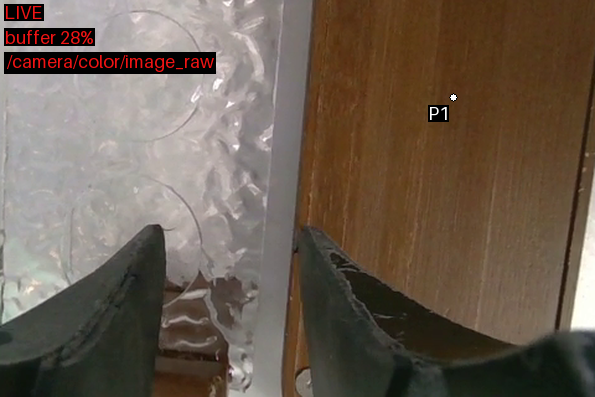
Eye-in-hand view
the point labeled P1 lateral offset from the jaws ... Right 0.07m.
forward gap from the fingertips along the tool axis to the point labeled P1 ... 0.05m.
